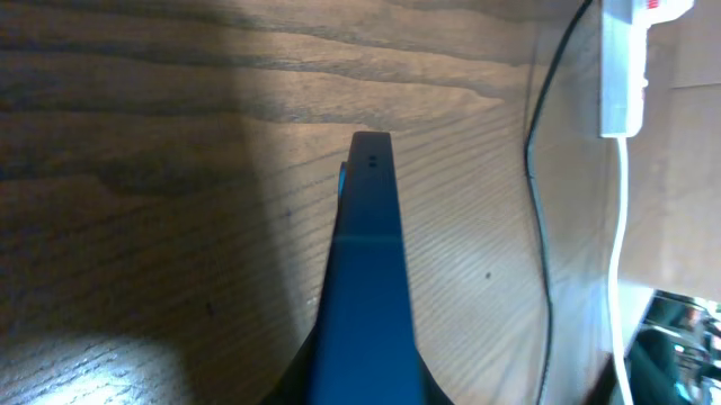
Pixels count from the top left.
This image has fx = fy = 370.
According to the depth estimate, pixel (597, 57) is 34.5 centimeters from the camera.
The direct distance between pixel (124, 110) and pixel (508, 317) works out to 26.0 centimeters.
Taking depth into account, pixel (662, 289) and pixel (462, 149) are 80.7 centimeters apart.
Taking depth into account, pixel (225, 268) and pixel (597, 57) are 38.6 centimeters apart.
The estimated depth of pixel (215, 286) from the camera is 11.3 centimeters.
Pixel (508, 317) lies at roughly 26.3 centimeters from the camera.
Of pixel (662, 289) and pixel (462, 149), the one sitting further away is pixel (662, 289).
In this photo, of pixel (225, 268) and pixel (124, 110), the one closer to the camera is pixel (124, 110).
